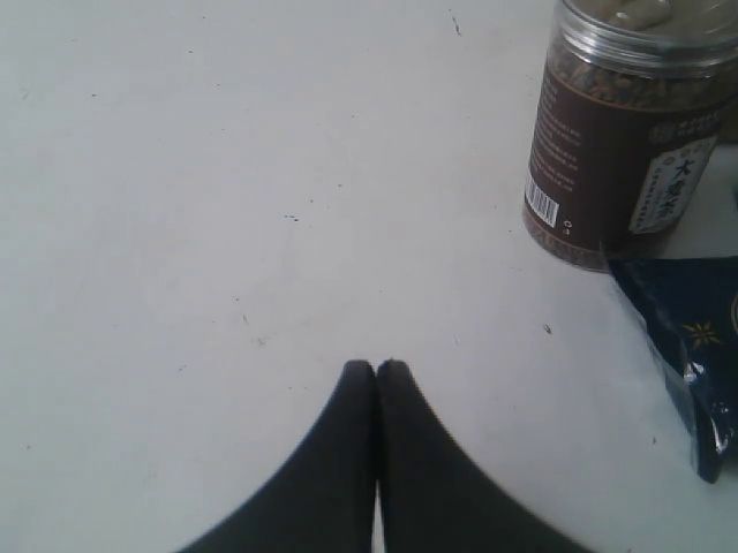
- From the camera's view, is it false that the spaghetti pack is to the right of the gripper?
- No.
- Which direction, left or right, do you sweep the dark jar to get it closer to the gripper, as the camera sees it?
- Left.
- Coming at the dark jar from the side nearest the gripper: is that from the left or right in the image?
- Left.
